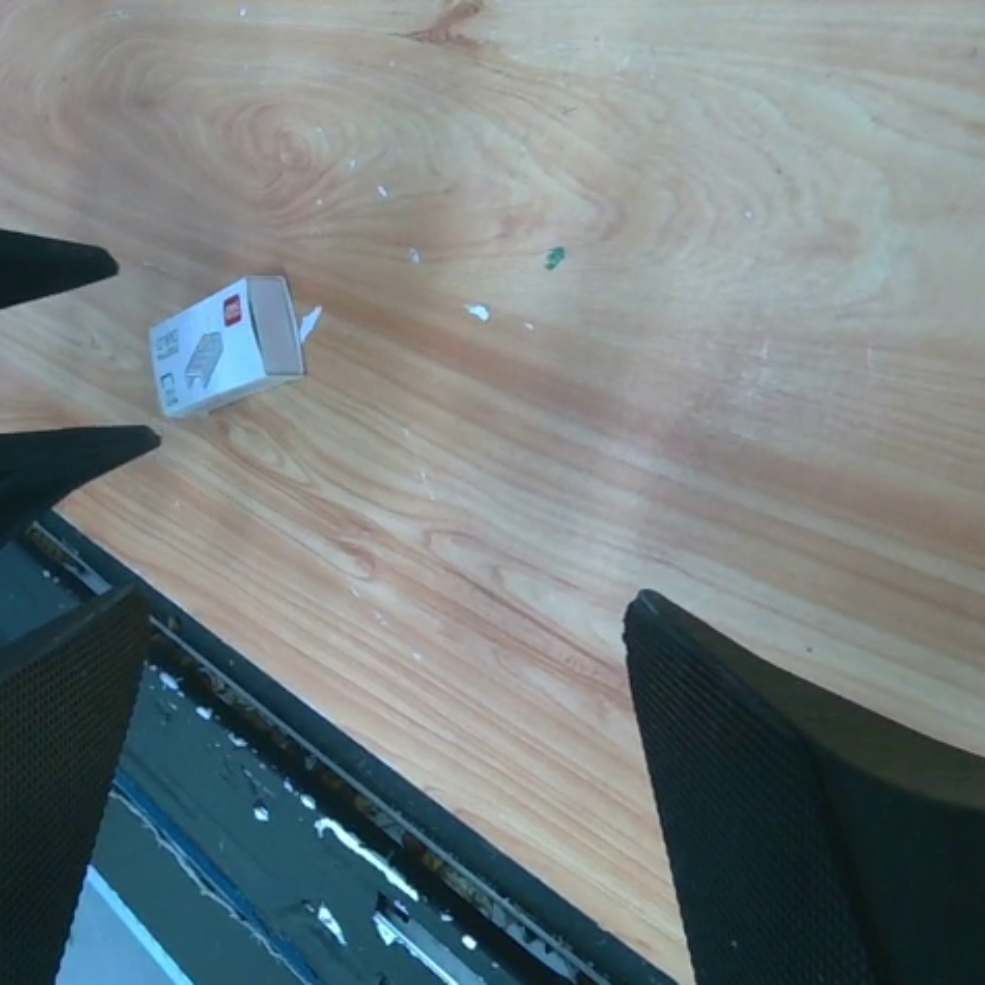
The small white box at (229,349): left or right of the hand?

Left.

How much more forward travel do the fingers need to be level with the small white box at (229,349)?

122 mm.

